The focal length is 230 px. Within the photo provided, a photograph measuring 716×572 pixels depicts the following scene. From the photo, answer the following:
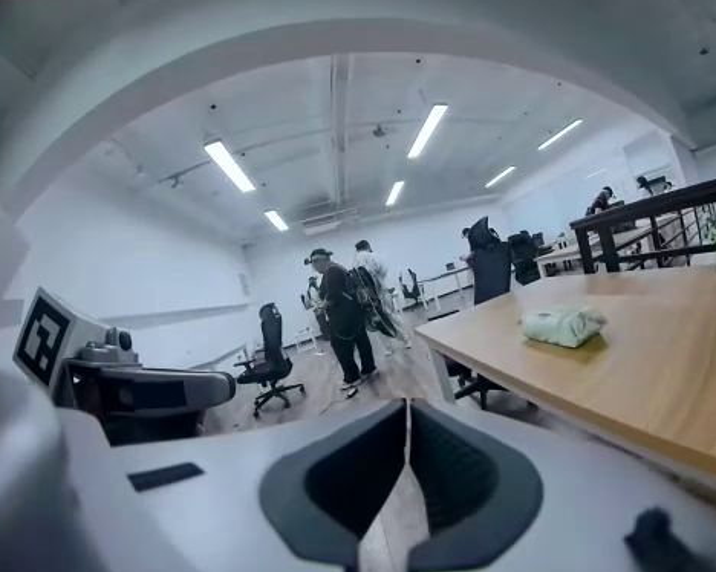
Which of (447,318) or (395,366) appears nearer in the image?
(447,318)

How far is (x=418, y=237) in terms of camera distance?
5485mm

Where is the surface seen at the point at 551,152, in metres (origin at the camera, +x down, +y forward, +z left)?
(-3.253, 3.774, -4.391)

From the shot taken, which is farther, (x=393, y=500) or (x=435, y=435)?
(x=393, y=500)

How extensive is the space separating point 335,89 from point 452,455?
11.021ft

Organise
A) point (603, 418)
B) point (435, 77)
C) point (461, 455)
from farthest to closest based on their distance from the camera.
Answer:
point (435, 77)
point (603, 418)
point (461, 455)

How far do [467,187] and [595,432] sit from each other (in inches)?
254.13

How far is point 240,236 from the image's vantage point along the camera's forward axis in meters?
5.584

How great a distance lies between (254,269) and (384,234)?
3.454m

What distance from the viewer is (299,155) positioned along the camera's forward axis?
3623 mm

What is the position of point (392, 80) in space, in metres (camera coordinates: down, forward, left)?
(-2.739, 2.458, -0.324)

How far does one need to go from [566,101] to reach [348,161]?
450.9 cm

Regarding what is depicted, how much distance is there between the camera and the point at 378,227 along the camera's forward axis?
18.485 ft

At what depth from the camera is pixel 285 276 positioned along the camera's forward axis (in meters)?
5.885

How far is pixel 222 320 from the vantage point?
14.004 ft

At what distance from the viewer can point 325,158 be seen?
3.883 metres

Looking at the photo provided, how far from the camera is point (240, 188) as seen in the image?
3050 millimetres

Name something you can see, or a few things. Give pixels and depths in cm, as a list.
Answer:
- pack [562,328]: 33.7 cm
